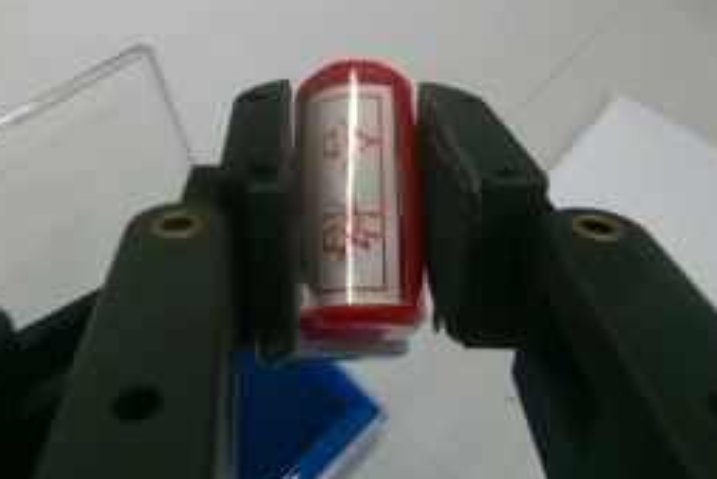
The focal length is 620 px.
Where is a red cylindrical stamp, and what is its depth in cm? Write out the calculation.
Pixel: (355, 126)
Opposite edges: (351, 63), (363, 340)
Span in the image = √((363 − 351)² + (340 − 63)²) = 277 px
Real span ≈ 4.5 cm
Distance = focal length × real span ÷ span in the image = 620 × 4.5 ÷ 277 = 10.1 cm
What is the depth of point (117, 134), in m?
0.276
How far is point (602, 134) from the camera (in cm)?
29.5
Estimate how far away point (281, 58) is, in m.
0.309
